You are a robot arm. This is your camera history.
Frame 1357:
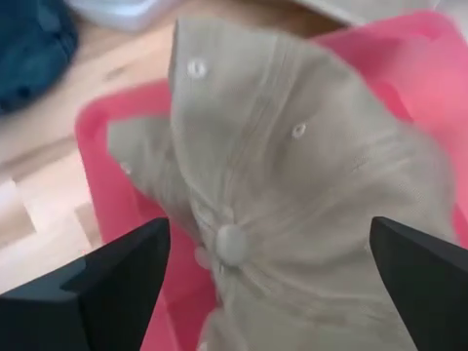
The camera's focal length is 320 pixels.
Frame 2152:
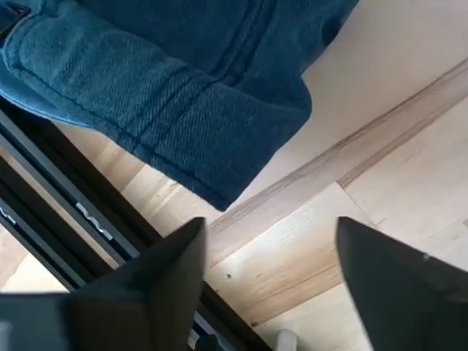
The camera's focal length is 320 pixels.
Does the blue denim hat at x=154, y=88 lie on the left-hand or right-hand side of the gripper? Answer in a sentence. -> Relative to the end effector, the blue denim hat at x=154, y=88 falls on the left.
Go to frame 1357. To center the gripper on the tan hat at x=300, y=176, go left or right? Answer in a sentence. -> To line up with the tan hat at x=300, y=176, the gripper must shift right.
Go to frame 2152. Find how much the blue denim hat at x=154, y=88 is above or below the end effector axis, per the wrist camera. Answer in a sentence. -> The TCP, moving up or down in the tool frame to center on the blue denim hat at x=154, y=88, needs to go 4.8 centimeters up.
